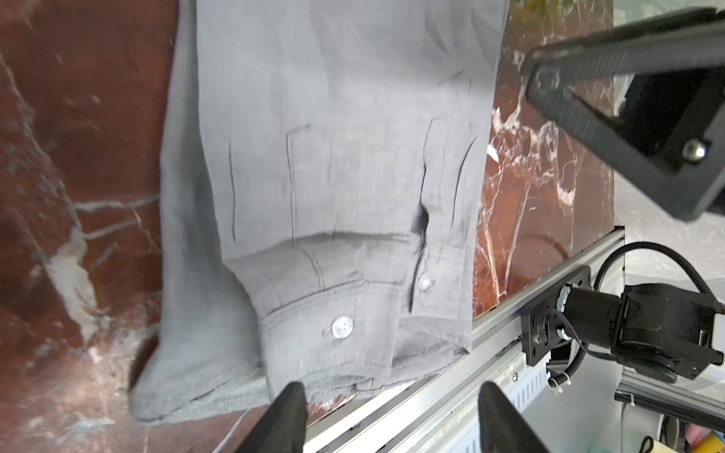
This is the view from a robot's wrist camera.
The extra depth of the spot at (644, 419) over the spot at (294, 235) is 40.3 cm.
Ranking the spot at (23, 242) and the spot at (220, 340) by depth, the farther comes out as the spot at (220, 340).
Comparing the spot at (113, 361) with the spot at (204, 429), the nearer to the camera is the spot at (113, 361).
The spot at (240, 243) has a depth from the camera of 16.4 cm.
